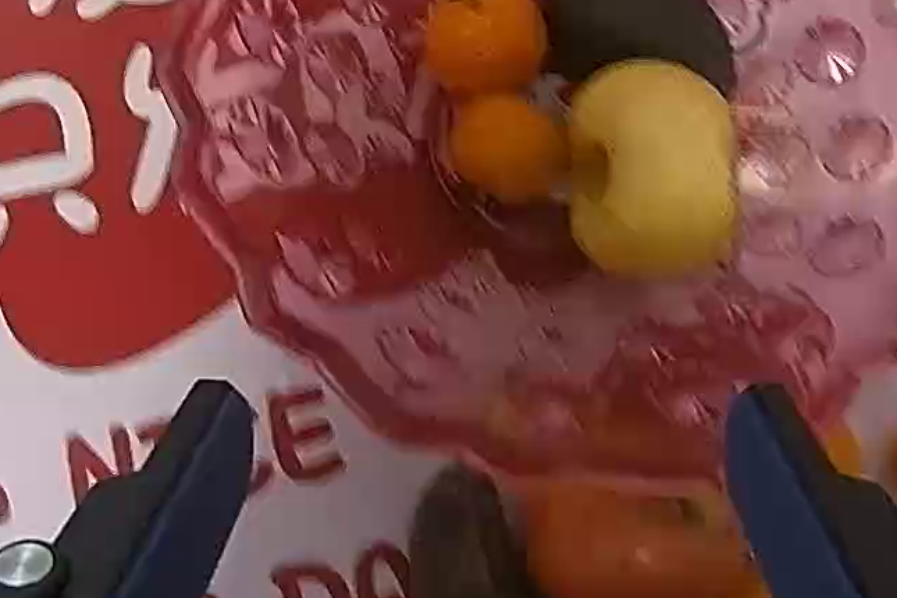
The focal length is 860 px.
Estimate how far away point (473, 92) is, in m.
0.30
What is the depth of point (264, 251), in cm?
23.0
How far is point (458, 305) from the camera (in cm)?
27.3
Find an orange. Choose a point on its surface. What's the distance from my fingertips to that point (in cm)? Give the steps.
Where the fingertips would meet: pixel (474, 403), depth ≈ 13.1 cm
Orange: pixel (486, 31), depth ≈ 30.0 cm
Forward = object depth - fingertip depth = 30.0 - 13.1 = 16.9 cm
Right of the fingertips ≈ 0.4 cm
Down from the fingertips ≈ -8.7 cm
Distance = √(forward² + right² + down²) = √(16.9² + 0.4² + (-8.7)²) = 19.0 cm
